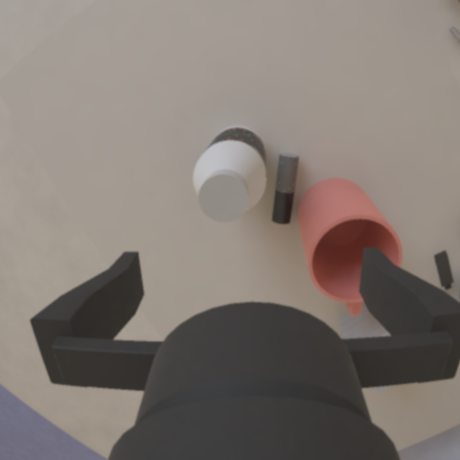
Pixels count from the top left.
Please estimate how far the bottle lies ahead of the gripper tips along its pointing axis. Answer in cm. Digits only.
8.4
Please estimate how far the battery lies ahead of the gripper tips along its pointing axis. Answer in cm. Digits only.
20.6
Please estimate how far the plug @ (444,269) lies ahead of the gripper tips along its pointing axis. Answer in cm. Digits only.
21.3
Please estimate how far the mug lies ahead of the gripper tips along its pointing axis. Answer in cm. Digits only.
21.8
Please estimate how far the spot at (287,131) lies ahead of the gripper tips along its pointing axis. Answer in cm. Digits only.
22.3
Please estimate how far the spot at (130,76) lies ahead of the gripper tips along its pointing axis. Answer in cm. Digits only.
22.8
